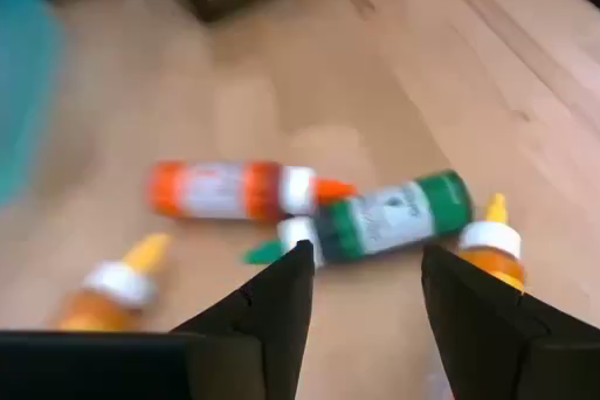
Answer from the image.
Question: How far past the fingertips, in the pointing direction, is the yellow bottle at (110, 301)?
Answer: ~0.061 m

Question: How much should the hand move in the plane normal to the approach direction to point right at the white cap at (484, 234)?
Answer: 0.064 m right and 0.025 m down

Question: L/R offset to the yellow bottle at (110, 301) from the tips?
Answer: 0.121 m left

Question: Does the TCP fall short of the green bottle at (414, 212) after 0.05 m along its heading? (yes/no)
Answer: yes

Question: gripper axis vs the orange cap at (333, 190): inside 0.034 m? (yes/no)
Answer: yes

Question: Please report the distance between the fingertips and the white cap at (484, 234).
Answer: ~0.096 m

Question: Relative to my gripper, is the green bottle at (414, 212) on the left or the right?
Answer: right

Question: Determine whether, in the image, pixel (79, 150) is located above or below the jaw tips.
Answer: above

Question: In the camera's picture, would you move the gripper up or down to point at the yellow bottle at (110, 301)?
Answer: down

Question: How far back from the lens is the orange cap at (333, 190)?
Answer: ~0.216 m

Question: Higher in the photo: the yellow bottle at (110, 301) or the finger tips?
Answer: the finger tips

